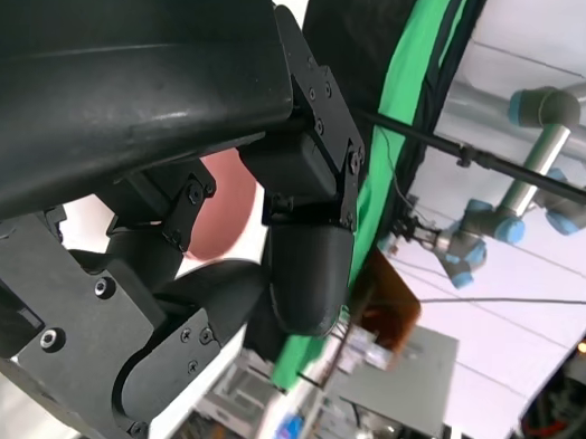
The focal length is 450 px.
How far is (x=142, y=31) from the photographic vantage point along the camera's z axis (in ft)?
0.212

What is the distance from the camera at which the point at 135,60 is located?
0.208 ft

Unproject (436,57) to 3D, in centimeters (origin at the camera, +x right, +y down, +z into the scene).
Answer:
(34.4, -38.8, 106.2)

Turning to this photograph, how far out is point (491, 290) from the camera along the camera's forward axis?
2.108m

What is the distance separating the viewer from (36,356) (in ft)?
0.247

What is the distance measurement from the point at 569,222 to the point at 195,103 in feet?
5.978

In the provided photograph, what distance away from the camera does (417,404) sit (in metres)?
1.426

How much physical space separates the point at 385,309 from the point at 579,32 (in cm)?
134.4

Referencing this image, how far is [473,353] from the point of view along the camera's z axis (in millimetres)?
2272

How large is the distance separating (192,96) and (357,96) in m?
0.873

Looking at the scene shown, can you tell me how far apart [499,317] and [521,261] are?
319 millimetres

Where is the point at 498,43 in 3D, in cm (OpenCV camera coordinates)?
(83.7, -72.1, 180.2)

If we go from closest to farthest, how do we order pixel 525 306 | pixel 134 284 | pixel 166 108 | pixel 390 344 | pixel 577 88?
pixel 166 108 < pixel 134 284 < pixel 390 344 < pixel 577 88 < pixel 525 306

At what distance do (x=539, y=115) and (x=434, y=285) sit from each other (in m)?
1.069

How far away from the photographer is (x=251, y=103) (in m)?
0.081

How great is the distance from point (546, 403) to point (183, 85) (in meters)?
5.672

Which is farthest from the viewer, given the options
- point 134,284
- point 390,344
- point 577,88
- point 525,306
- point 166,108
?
point 525,306

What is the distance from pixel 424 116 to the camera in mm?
1185

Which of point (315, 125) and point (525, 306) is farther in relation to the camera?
point (525, 306)

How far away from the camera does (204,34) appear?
7.3 cm

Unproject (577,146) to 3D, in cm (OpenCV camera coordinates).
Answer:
(98.7, -25.3, 151.5)

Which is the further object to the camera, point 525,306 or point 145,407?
point 525,306

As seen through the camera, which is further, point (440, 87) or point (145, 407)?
point (440, 87)
